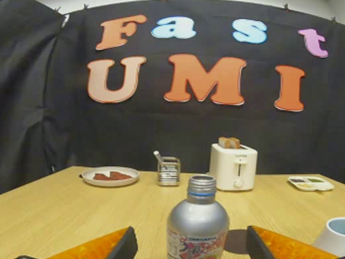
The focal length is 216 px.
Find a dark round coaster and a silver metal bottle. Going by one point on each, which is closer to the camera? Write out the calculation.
Dark round coaster: at (239, 241), depth ~ 32.6 cm
Silver metal bottle: at (198, 232), depth ~ 18.8 cm
Comparison: 18.8 < 32.6
Answer: silver metal bottle
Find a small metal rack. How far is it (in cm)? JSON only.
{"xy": [167, 170], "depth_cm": 63.6}
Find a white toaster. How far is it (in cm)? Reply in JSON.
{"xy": [233, 166], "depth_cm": 59.5}
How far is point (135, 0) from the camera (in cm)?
73.9
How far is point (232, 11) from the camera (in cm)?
71.8
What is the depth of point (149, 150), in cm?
85.7
